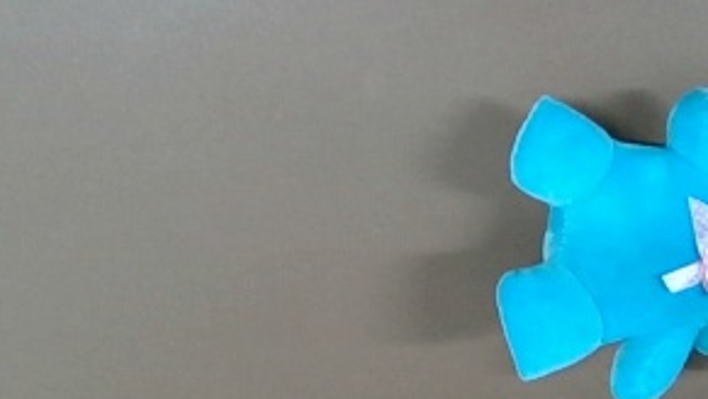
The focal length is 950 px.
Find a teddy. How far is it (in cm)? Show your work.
Pixel: (677, 263)
Edges: (668, 114), (681, 372)
Size in pixels = sqrt((681 - 668)^2 + (372 - 114)^2) = 258 px
True size ≈ 14.1 cm
Depth = focal length * true size / size in pixels = 950 * 14.1 / 258 = 51.9 cm
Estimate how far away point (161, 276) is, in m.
0.568
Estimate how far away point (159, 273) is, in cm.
56.8
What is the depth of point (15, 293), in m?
0.574
